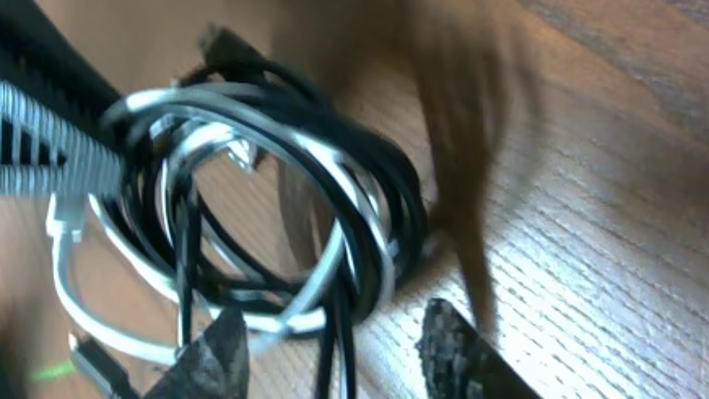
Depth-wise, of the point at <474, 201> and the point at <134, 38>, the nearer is the point at <474, 201>.
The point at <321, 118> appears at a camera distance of 128 millimeters.
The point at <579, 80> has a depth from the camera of 135 millimeters.
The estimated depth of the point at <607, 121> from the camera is 131 millimeters.
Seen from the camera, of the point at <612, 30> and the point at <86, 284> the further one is the point at <86, 284>.
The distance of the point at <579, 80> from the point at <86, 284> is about 303 millimeters.
